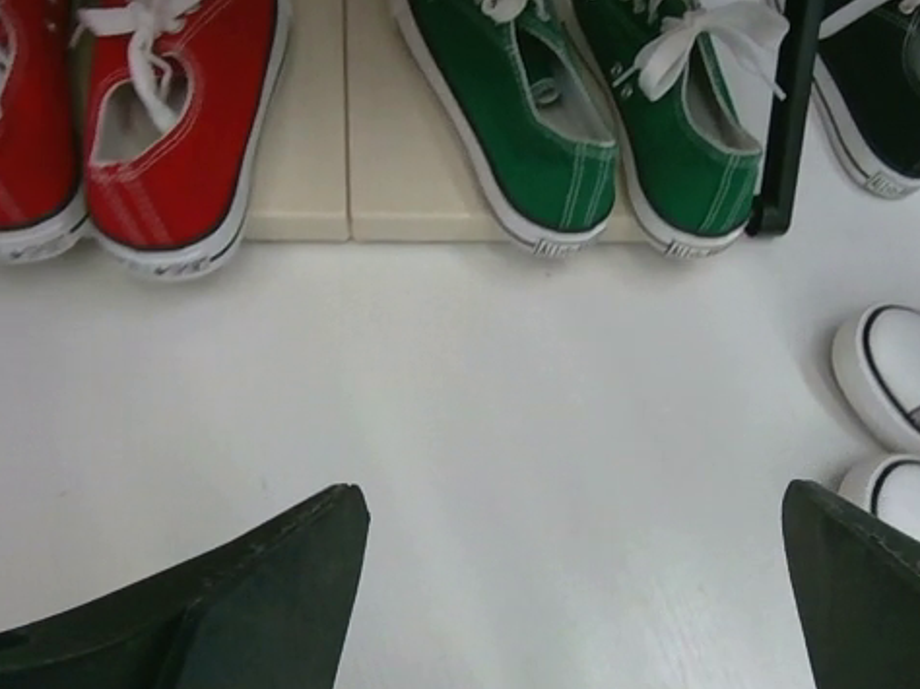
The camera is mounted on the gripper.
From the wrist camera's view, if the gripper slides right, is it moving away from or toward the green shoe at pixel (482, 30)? Away from.
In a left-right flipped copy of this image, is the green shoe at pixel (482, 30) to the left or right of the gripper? Right.
